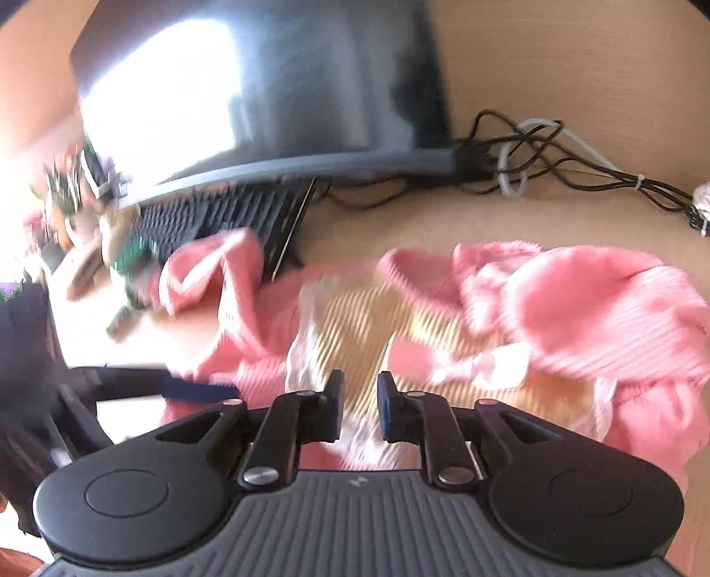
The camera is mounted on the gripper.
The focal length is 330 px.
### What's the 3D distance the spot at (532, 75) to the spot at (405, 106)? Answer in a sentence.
I'd say 19.3 centimetres.

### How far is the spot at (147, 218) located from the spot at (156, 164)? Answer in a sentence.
The distance is about 16.8 centimetres.

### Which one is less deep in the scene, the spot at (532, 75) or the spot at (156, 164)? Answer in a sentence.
The spot at (532, 75) is closest.

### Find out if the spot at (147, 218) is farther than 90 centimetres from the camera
No

